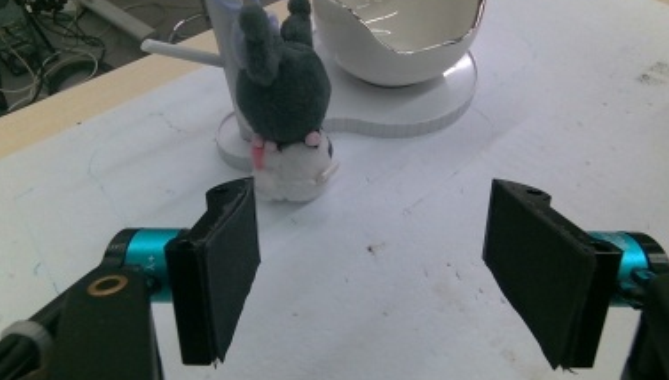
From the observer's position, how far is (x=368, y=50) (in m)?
0.288

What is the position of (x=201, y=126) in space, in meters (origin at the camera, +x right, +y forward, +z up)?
(-0.112, 0.323, 0.053)

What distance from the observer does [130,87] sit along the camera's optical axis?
37.4 cm

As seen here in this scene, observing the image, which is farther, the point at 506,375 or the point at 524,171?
the point at 524,171

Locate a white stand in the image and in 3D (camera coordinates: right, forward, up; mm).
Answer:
[226, 27], at (-61, 214, 91)

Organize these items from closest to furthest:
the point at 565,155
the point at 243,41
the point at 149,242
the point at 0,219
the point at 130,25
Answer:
the point at 149,242 < the point at 243,41 < the point at 0,219 < the point at 565,155 < the point at 130,25

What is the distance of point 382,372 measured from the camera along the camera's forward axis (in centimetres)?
21.5

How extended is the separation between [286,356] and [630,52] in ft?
1.452

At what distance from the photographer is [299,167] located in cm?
24.8

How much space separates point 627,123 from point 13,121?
551mm

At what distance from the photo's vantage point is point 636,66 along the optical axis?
0.377 m

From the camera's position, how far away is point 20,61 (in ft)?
4.187

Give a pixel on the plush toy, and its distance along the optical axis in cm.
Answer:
[281,87], 21.6 cm

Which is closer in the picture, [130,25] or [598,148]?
[598,148]

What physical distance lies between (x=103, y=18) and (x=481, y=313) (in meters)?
1.740

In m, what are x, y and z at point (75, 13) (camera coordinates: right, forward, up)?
(-1.012, 1.490, 0.690)

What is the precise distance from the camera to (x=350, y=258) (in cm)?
25.5

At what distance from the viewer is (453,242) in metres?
0.262

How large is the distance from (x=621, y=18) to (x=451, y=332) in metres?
0.426
